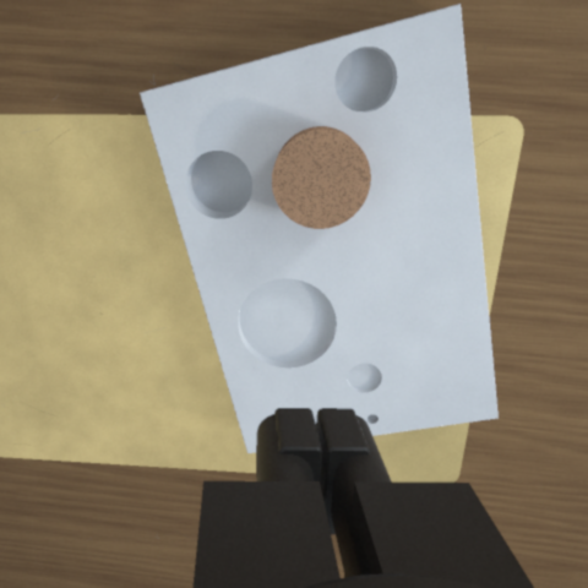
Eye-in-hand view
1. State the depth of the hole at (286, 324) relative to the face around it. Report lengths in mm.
7
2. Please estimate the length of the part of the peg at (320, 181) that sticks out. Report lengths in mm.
21
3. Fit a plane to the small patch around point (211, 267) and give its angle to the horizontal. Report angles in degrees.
0
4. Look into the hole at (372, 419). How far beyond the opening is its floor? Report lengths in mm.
4
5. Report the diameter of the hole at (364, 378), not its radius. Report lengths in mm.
19
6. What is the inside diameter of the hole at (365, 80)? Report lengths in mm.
27
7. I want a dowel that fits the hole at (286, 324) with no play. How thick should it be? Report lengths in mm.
53
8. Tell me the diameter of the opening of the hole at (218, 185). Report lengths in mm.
34
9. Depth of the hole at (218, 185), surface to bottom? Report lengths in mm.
15
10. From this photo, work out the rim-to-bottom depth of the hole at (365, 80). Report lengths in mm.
11
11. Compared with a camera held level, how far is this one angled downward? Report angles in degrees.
68
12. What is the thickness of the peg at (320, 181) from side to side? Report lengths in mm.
44
